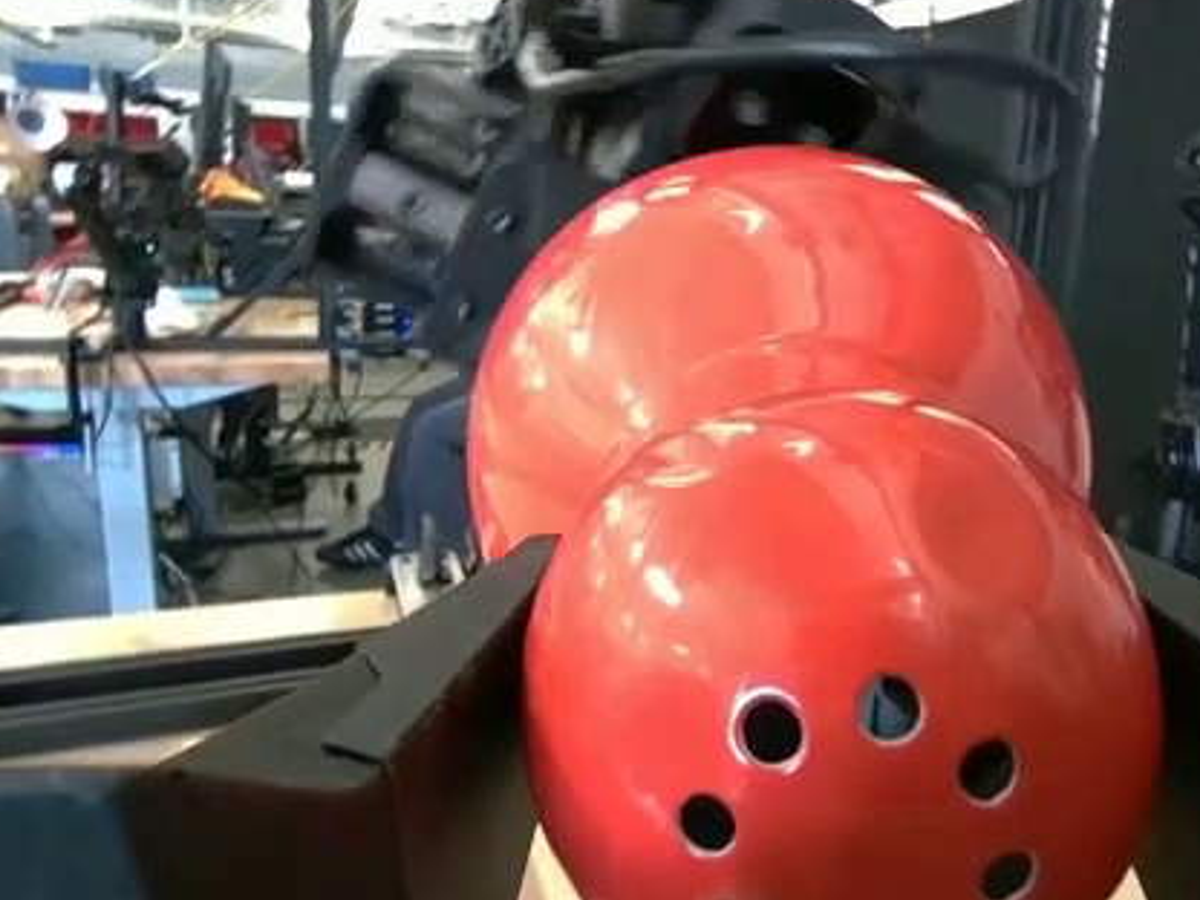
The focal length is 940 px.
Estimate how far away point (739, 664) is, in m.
0.067
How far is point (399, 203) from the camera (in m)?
0.206
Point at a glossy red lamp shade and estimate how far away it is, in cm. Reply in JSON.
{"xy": [840, 670], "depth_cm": 6.6}
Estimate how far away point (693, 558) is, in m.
0.071
